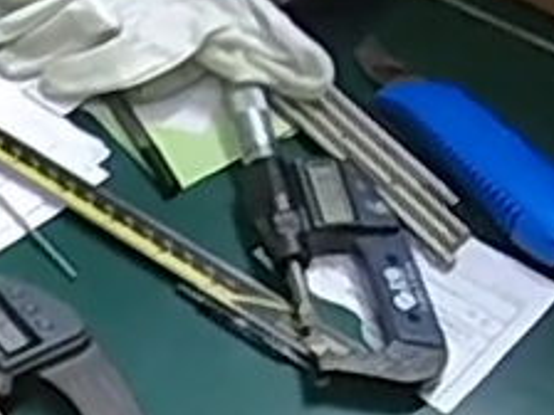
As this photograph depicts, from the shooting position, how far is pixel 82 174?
570mm

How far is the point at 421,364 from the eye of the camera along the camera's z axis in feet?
1.686

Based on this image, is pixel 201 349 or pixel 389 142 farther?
pixel 389 142

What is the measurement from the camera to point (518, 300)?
54.3cm

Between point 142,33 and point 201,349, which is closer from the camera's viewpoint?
point 201,349

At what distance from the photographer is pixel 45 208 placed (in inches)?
21.67

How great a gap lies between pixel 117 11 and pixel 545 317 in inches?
8.44

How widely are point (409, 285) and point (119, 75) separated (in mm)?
153

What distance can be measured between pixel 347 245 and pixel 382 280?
2.2 centimetres

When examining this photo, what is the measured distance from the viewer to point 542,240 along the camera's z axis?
1.805ft

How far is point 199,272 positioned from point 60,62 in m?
0.122

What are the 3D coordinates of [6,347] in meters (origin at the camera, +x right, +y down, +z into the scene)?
(-0.095, 0.049, 0.483)

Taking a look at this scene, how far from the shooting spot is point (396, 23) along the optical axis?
0.701m

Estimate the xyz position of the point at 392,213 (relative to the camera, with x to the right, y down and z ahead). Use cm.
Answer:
(4.5, 0.2, 55.6)

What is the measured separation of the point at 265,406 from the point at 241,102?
0.144 meters

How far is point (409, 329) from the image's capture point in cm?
52.0

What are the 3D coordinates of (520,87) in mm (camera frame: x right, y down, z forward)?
(115, -57, 680)

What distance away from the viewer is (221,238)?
1.815ft

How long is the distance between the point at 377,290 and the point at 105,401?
0.379ft

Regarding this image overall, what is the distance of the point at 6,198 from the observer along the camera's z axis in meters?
0.552
